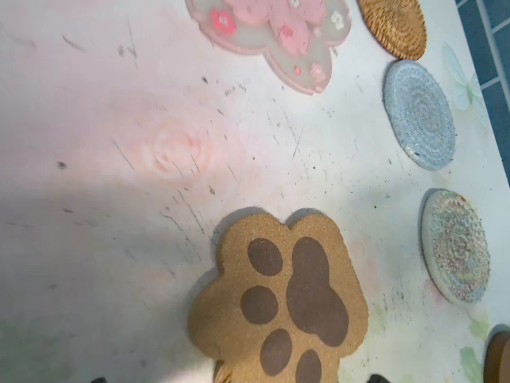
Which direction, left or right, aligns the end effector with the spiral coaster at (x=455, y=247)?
right
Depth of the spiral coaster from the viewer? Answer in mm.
254
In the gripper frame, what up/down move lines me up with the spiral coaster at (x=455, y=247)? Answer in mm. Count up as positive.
-43
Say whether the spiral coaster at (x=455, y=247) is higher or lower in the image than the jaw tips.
higher
